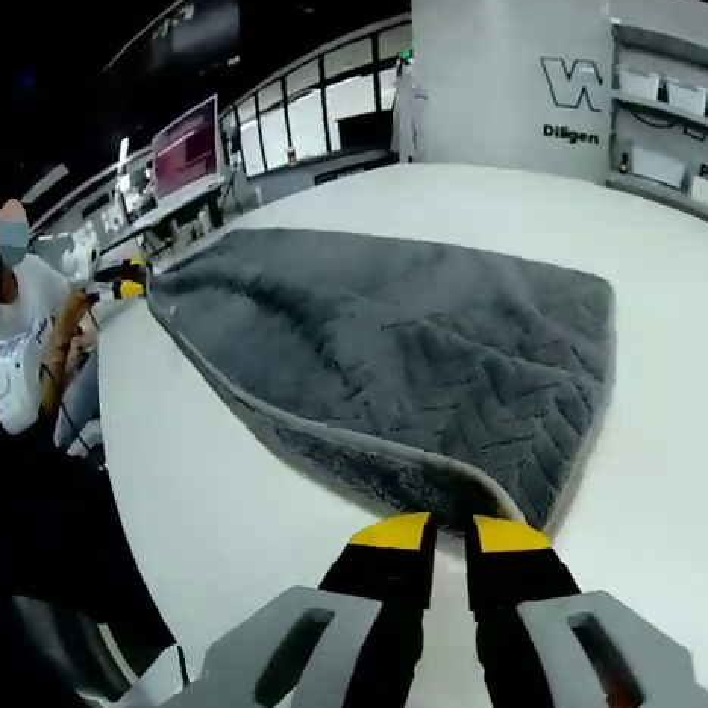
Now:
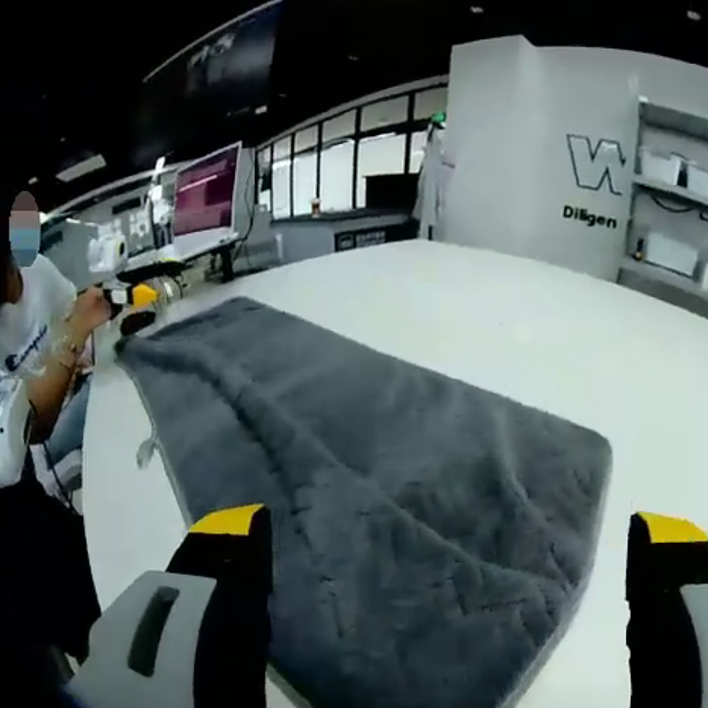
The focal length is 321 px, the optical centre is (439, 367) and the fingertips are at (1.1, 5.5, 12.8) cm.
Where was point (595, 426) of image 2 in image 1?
[594, 272]
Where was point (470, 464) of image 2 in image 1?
[484, 297]
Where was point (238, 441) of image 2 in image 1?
[260, 319]
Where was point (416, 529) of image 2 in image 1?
[443, 334]
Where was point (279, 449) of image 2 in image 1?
[301, 309]
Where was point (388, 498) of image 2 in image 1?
[412, 322]
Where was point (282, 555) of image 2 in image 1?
[314, 389]
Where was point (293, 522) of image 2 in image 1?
[321, 359]
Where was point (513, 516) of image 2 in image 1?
[532, 330]
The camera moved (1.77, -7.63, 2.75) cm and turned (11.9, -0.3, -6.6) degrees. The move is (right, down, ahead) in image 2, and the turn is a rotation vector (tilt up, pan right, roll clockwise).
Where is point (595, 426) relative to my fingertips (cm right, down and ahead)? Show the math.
Same point in image 1: (594, 272)
Lens distortion: too large to triangulate
Depth ≈ 29.7 cm
Right of the camera ≈ 15.9 cm
Down from the camera ≈ 6.0 cm
Offset = (right, down, depth) - fingertips = (15.9, 6.0, 29.7) - (1.1, 5.5, 12.8) = (14.8, 0.5, 16.9) cm
Would closing now pinch that exact spot? no
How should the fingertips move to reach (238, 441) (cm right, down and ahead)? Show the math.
Same point in image 1: (260, 319)
Lens distortion: too large to triangulate
Depth ≈ 24.2 cm
Right of the camera ≈ -18.0 cm
Down from the camera ≈ 6.7 cm
Offset = (right, down, depth) - fingertips = (-18.0, 6.7, 24.2) - (1.1, 5.5, 12.8) = (-19.1, 1.2, 11.4) cm
Would closing now pinch that exact spot? no
